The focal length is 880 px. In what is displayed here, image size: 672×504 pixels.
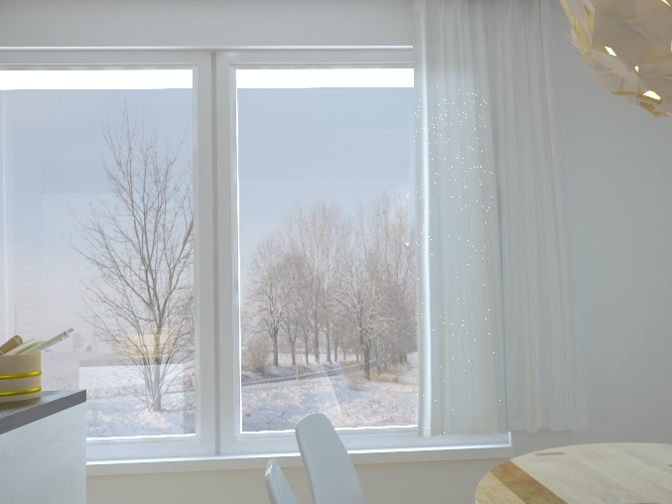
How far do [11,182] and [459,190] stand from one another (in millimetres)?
2103

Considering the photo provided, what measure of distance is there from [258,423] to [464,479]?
994mm

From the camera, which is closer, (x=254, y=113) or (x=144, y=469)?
(x=144, y=469)

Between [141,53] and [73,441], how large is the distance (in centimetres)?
206

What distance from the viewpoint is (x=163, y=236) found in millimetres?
4218

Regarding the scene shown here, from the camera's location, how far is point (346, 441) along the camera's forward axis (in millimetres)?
4140

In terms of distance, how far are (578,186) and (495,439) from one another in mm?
1277

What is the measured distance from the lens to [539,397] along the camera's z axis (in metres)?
3.99

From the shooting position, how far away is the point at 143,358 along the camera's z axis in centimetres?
417

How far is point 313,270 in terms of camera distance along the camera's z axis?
422 cm

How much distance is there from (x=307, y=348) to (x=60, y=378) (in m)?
1.14

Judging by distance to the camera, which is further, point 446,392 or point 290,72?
point 290,72

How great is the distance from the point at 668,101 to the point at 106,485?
3115mm

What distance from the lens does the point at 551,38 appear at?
13.7 feet

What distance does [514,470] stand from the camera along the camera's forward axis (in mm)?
2470

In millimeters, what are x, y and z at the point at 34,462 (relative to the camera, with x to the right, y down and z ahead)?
(-828, 580, 2486)

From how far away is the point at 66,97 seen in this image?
4250 millimetres

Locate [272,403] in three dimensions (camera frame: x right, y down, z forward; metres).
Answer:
(-0.30, 0.71, 4.18)

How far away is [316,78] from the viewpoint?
4287 millimetres

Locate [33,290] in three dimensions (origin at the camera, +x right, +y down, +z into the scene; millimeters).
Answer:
(-1405, 176, 4185)
